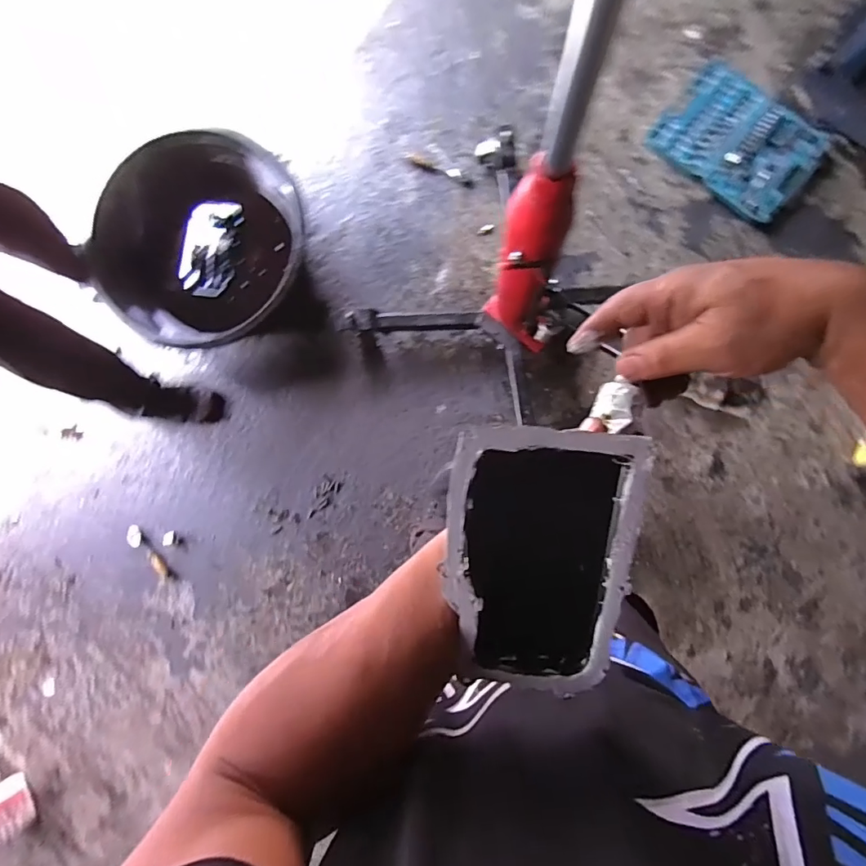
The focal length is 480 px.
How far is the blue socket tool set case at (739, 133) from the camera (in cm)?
125.2
